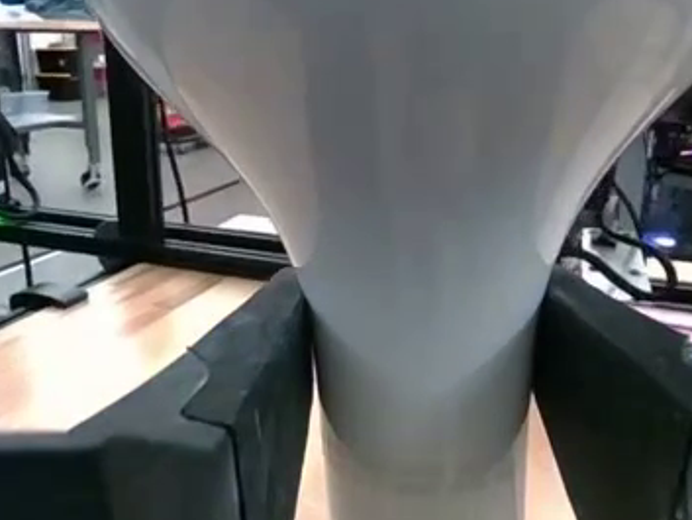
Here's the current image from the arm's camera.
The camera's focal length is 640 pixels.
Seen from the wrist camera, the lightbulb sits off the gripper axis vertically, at 51 millimeters up.
